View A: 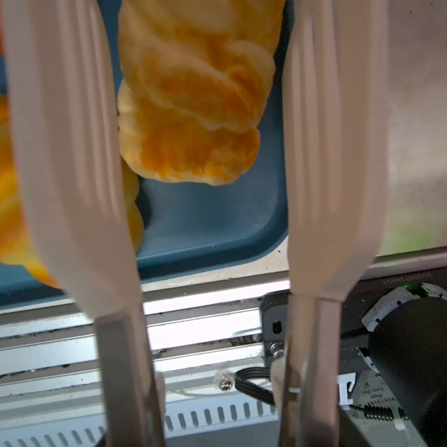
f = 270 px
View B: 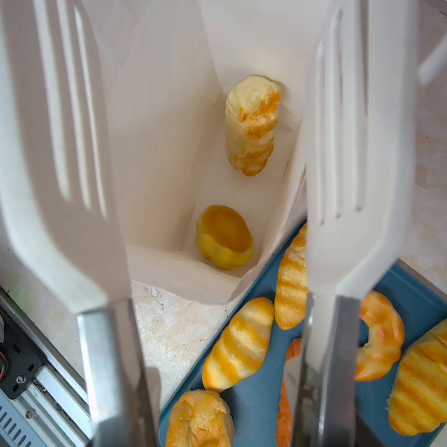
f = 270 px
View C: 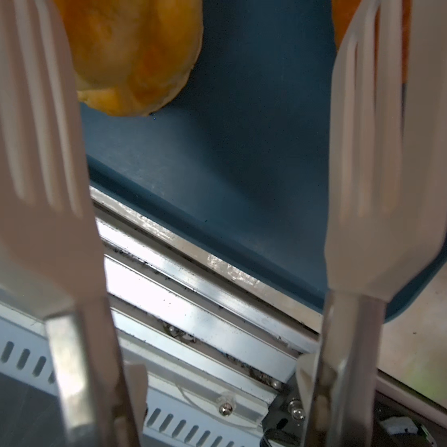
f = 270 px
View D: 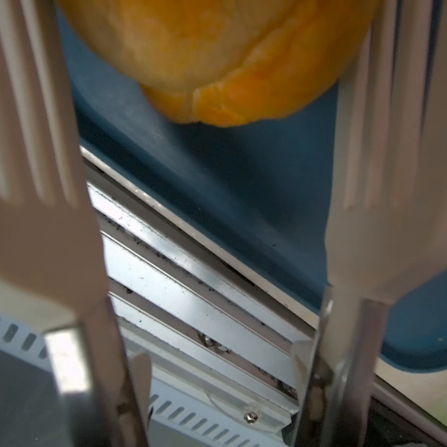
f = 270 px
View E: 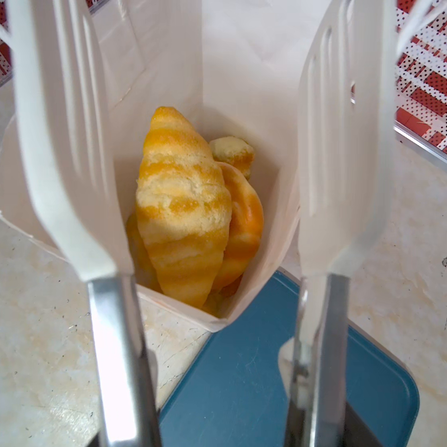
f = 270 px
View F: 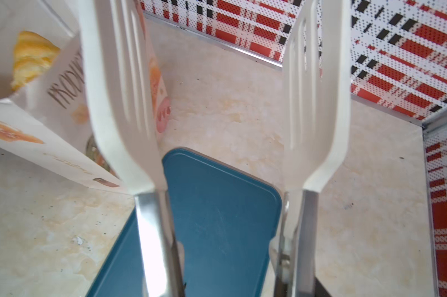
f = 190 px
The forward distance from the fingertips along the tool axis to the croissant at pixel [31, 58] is 164mm.
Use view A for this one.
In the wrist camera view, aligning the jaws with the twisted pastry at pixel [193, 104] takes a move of 11mm left and 83mm up.
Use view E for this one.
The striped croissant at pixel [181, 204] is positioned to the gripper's left.
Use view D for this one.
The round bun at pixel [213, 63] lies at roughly 58mm from the camera.
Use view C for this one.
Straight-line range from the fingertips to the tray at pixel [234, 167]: 105mm.
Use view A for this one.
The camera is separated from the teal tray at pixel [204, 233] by 161mm.
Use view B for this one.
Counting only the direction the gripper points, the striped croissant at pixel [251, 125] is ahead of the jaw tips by 229mm.
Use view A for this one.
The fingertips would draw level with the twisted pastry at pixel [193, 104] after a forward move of 40mm.
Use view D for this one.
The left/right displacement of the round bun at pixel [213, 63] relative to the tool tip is 2mm left.
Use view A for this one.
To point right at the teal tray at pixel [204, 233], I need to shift 12mm left and 16mm up.
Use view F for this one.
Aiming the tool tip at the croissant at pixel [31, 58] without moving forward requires 211mm left and 91mm up.
